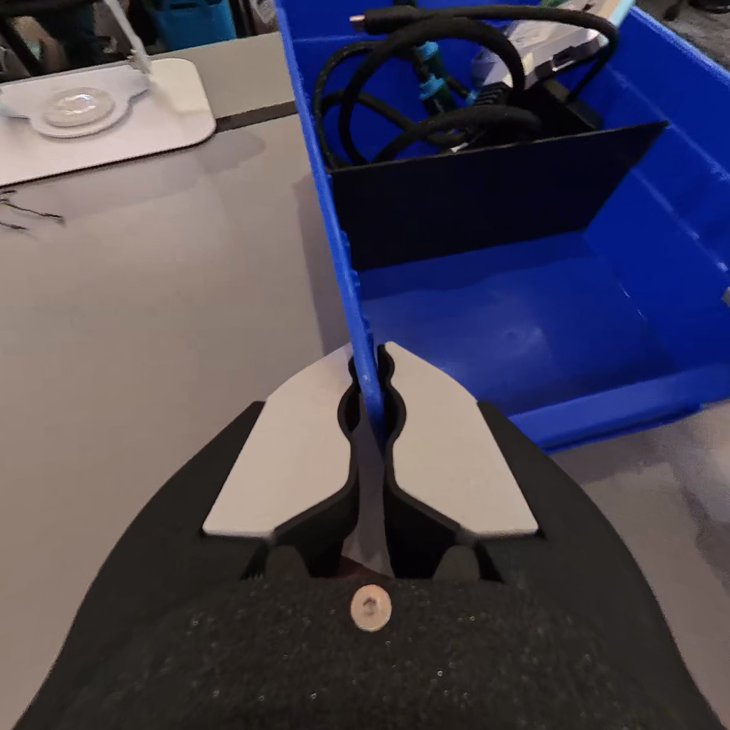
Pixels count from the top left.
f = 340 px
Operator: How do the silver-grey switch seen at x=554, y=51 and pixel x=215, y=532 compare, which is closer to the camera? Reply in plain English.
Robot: It's pixel x=215, y=532.
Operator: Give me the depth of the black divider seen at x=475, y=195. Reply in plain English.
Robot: Its depth is about 20.1 cm.
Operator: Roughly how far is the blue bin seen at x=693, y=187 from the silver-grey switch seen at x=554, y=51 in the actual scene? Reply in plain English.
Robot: Roughly 11.3 cm.
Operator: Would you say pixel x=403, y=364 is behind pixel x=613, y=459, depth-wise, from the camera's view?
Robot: no
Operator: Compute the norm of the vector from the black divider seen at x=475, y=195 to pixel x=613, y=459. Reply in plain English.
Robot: Straight line: 16.9 cm.
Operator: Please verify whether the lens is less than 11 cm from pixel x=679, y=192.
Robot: no
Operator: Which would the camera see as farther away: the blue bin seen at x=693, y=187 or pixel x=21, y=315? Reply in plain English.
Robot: It's pixel x=21, y=315.
